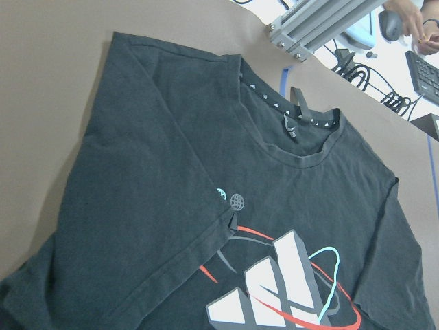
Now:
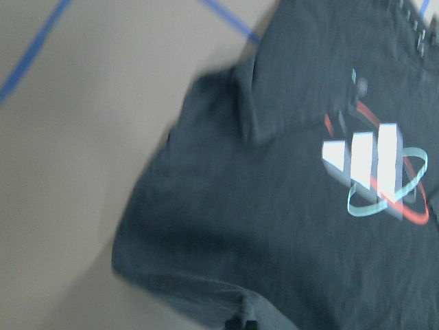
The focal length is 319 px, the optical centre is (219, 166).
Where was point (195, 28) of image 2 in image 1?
out of view
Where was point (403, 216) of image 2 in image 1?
out of view
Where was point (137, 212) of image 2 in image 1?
out of view
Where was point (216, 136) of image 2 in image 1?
out of view
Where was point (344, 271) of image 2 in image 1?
out of view
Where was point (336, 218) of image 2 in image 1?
out of view
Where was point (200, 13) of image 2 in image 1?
out of view
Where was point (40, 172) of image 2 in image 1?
out of view
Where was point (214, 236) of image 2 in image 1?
out of view
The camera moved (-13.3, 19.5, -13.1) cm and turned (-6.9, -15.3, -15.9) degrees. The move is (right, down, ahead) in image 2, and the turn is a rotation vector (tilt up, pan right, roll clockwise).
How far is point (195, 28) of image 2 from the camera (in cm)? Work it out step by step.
Match in image 1: out of view, so can't triangulate
Depth ≈ 35.1 cm
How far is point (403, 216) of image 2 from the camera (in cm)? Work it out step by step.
Match in image 1: out of view, so can't triangulate
Depth ≈ 43.6 cm
